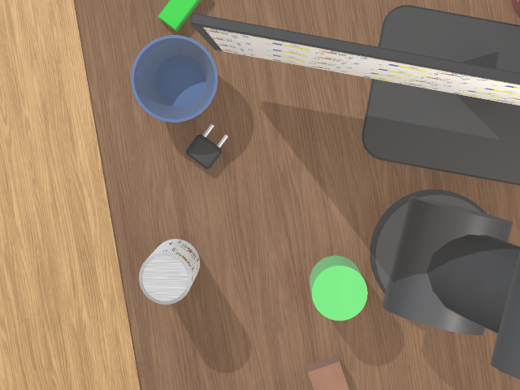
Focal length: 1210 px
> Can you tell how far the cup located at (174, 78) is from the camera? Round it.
1.3m.
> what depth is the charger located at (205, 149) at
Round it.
1.3m.
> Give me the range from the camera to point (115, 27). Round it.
1.3m.
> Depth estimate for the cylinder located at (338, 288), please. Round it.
1.2m.
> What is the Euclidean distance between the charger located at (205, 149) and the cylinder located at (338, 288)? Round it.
0.2m.
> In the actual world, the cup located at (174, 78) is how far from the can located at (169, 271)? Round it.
0.2m.
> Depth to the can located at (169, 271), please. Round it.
1.2m.
